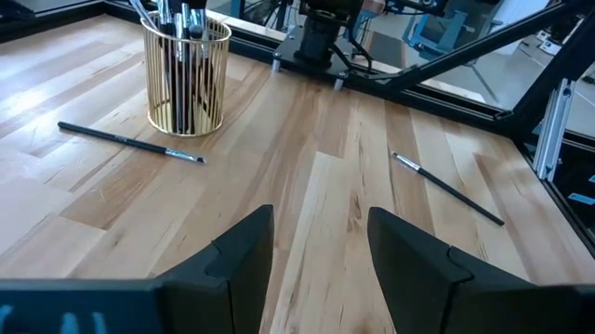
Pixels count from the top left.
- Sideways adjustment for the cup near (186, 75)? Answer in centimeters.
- Left by 11.8 cm
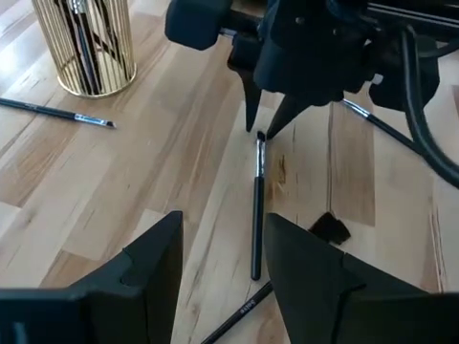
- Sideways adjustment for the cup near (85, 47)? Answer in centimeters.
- Left by 11.4 cm
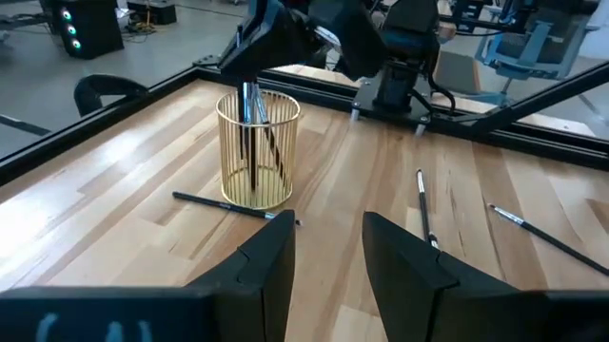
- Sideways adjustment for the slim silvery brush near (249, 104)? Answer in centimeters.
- Left by 6.4 cm
